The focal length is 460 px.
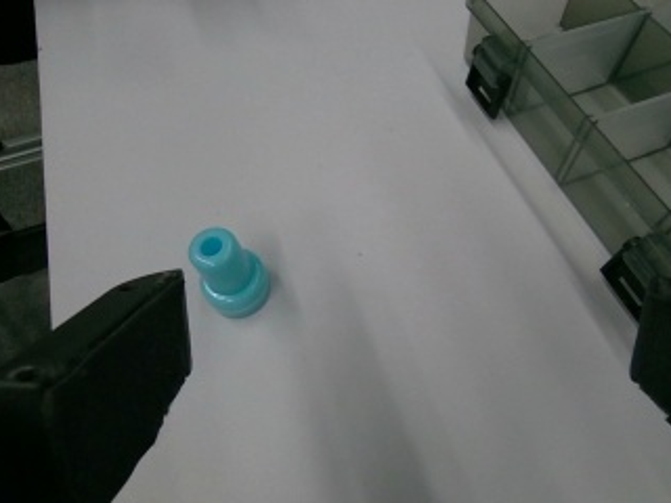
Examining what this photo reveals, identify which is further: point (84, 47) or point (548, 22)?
point (84, 47)

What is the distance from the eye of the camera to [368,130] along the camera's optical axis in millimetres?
233

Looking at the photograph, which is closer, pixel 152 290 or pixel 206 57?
pixel 152 290

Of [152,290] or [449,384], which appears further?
[449,384]

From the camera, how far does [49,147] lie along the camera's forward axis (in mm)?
248

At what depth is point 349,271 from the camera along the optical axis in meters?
0.195

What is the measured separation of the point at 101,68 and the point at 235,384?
0.696 feet

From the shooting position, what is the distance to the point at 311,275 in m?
0.196

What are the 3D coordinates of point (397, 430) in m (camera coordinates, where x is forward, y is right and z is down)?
(0.162, 0.022, 0.064)

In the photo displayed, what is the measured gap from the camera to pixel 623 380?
161mm

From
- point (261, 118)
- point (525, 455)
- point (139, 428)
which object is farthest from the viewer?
point (261, 118)

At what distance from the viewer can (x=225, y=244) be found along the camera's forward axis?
6.42 inches

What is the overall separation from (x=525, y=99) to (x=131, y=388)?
19.9 cm

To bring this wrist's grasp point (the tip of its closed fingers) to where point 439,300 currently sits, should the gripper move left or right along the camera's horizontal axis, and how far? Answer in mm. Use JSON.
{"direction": "right", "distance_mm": 27}

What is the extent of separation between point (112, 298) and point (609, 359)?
0.168 metres

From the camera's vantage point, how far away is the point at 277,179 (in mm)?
224

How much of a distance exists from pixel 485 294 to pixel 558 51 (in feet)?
0.385

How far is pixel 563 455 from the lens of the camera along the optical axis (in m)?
0.151

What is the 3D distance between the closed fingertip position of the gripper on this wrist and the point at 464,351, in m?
0.077

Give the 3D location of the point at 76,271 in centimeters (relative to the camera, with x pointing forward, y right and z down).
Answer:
(20.9, -11.4, 0.9)

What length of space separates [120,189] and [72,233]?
0.098 ft

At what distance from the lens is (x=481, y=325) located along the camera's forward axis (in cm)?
17.7

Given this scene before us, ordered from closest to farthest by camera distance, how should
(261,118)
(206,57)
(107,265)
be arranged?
(107,265) → (261,118) → (206,57)

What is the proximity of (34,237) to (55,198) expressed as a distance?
0.818 feet

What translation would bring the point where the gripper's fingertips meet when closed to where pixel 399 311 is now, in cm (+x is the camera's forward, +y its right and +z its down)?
(7.2, 1.0, 1.8)

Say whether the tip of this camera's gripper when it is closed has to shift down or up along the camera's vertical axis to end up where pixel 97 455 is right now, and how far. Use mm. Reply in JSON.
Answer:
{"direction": "down", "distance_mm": 22}

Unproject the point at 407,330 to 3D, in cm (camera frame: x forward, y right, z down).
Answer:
(18.0, 2.9, 3.1)
